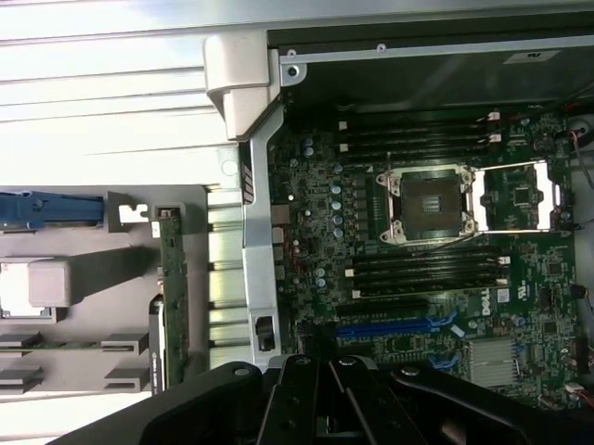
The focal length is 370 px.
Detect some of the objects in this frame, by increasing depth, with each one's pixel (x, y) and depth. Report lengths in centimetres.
gray plastic block: [65, 282], 22.5 cm
blue plastic part: [25, 209], 22.7 cm
green circuit board: [174, 266], 31.1 cm
gray plastic block: [112, 223], 33.2 cm
gray plastic block: [138, 343], 34.3 cm
gray plastic block: [120, 379], 34.4 cm
open metal computer case: [412, 190], 35.0 cm
blue plastic part: [426, 324], 35.1 cm
green computer motherboard: [443, 240], 35.2 cm
silver metal heatsink: [493, 362], 35.4 cm
blue plastic part: [444, 364], 35.4 cm
green circuit board: [518, 337], 35.9 cm

